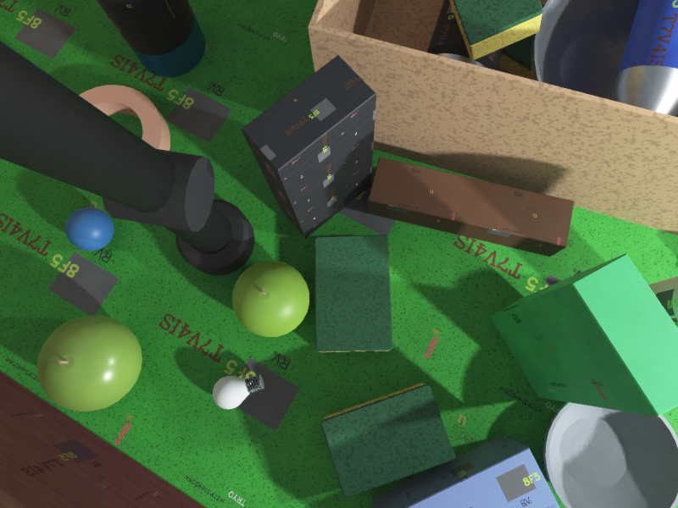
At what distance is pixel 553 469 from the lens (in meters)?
0.427

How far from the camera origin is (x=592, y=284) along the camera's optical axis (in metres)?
0.290

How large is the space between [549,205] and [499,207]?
4.5 centimetres

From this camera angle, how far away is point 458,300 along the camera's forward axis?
47.8 centimetres

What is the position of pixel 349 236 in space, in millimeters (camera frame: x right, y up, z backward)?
(10, 16, -470)

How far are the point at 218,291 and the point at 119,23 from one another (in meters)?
0.268

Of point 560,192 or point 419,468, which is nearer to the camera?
point 419,468

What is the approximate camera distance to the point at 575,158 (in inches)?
16.17

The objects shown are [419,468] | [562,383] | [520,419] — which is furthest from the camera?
[520,419]

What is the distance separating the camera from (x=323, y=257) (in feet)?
1.532

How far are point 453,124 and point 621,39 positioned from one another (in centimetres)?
22.6

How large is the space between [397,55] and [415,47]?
0.204 m

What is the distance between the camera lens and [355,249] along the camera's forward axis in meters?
0.467

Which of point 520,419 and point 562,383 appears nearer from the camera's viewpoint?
point 562,383

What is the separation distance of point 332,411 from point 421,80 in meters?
0.298

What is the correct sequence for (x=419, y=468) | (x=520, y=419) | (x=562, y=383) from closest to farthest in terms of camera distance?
(x=562, y=383), (x=419, y=468), (x=520, y=419)

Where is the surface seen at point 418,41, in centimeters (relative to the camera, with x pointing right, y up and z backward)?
(8.6, 23.1, -54.0)

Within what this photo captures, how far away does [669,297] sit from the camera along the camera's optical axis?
14.24 inches

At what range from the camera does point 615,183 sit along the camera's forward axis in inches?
16.83

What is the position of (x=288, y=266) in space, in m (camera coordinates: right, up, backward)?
(-0.045, -0.011, -0.446)

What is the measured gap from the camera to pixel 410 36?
1.776 ft

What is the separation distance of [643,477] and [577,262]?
194mm
